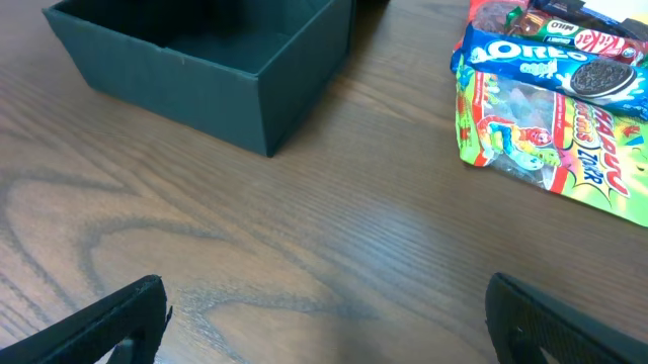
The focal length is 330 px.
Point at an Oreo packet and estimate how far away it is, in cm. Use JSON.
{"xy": [605, 82], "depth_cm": 29.6}
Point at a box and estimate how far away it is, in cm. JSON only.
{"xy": [244, 87], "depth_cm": 21.8}
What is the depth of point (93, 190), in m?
0.247
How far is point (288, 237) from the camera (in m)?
0.230
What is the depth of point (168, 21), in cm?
36.3
